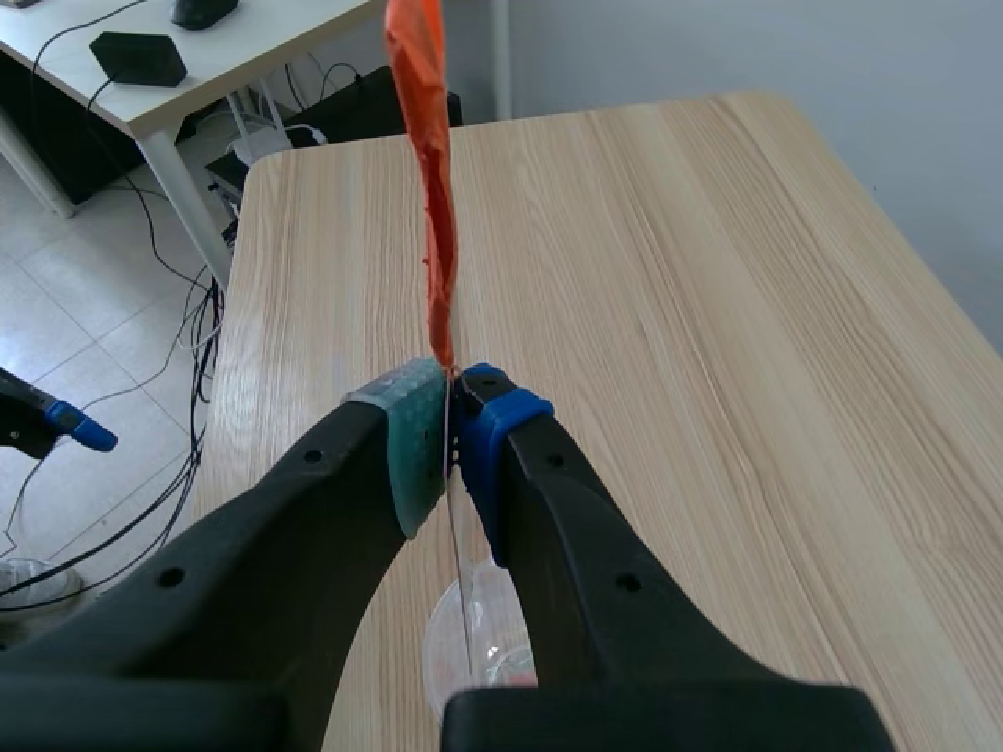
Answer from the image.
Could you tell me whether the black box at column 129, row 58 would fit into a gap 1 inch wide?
no
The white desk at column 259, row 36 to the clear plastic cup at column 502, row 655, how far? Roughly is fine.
35 inches
